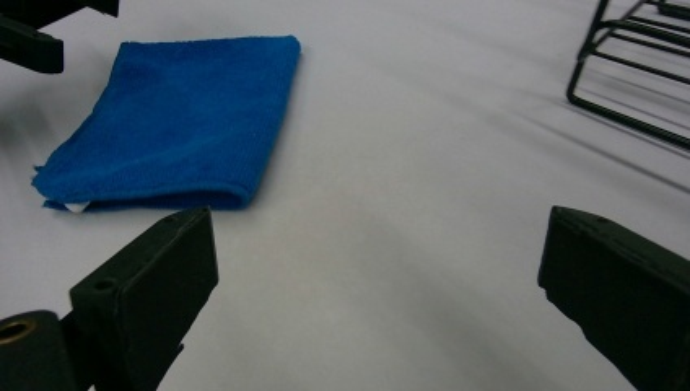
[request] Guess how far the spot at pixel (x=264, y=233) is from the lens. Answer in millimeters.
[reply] Close to 191 mm.
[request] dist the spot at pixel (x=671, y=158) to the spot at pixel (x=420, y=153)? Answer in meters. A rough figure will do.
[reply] Approximately 0.12 m.
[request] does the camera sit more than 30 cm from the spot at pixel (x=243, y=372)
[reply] No.
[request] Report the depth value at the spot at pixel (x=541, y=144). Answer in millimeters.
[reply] 191 mm.
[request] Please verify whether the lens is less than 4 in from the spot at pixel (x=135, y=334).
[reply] Yes.
